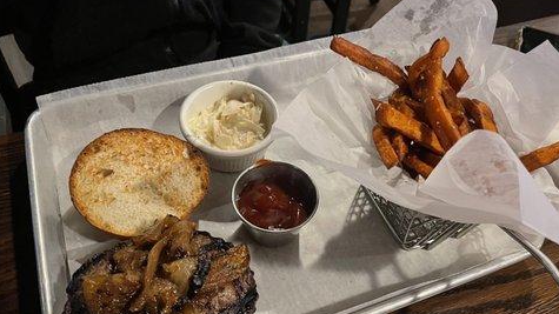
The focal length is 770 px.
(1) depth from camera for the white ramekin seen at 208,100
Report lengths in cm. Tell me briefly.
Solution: Looking through the camera, the white ramekin seen at 208,100 is about 62.7 cm away.
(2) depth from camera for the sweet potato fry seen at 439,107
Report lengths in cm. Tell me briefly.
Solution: Looking through the camera, the sweet potato fry seen at 439,107 is about 50.8 cm away.
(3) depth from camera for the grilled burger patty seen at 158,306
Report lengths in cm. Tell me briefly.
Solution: Looking through the camera, the grilled burger patty seen at 158,306 is about 47.1 cm away.
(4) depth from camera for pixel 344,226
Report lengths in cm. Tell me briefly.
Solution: Looking through the camera, pixel 344,226 is about 58.9 cm away.
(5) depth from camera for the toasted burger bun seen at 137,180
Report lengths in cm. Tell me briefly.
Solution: Looking through the camera, the toasted burger bun seen at 137,180 is about 58.0 cm away.
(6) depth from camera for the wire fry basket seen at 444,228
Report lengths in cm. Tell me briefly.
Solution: Looking through the camera, the wire fry basket seen at 444,228 is about 54.5 cm away.
